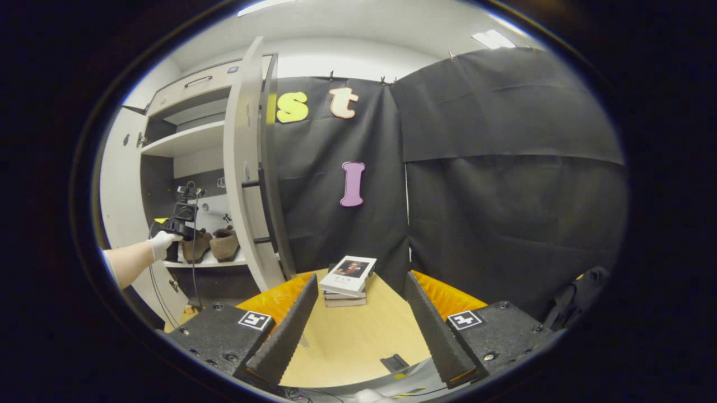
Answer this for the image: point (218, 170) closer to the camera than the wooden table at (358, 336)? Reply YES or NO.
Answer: NO.
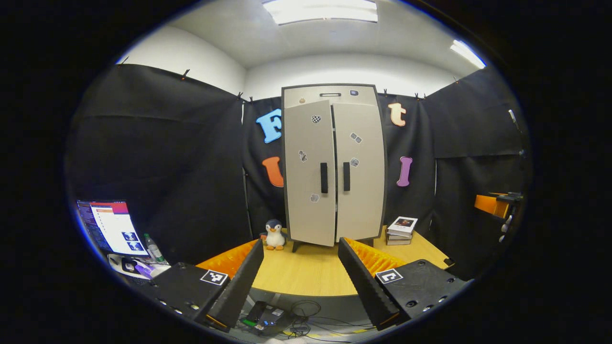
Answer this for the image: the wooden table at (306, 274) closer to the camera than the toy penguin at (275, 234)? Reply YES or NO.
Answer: YES.
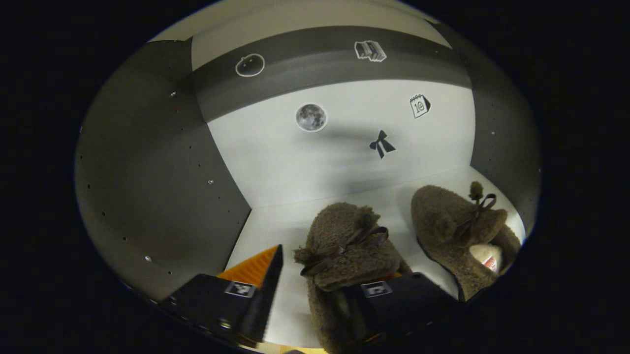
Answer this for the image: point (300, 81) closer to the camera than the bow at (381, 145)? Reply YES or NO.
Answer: YES.
